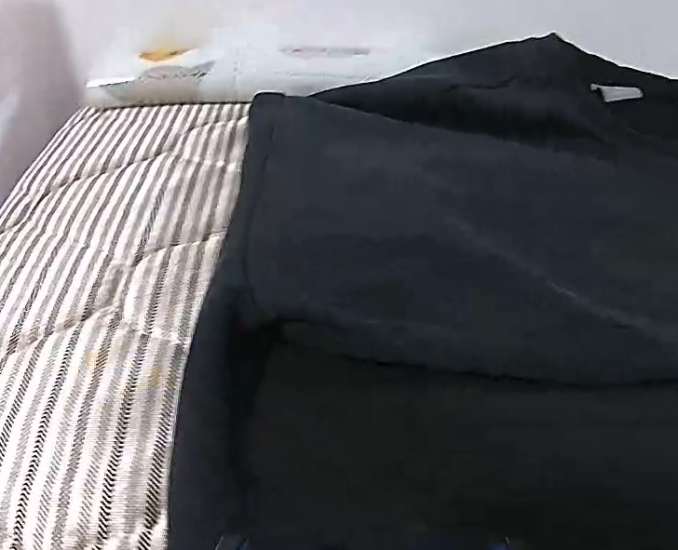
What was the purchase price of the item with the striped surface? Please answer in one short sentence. The purchase price cannot be determined from the photo.
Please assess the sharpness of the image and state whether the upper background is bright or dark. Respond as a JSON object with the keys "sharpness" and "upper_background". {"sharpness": "somewhat soft", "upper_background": "bright"}
The spot at pixel <145, 109> or the spot at pixel <302, 345>: which one is nearer the camera? The spot at pixel <302, 345>.
Depth-wise, how much farther is the spot at pixel <589, 50> than the striped bed near <28, 333>? Roughly 233mm.
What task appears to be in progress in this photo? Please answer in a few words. Folding or laying out a garment.
Calculate the distance from the striped bed near <28, 333> to the spot at pixel <145, 109>. Roughly 248mm.
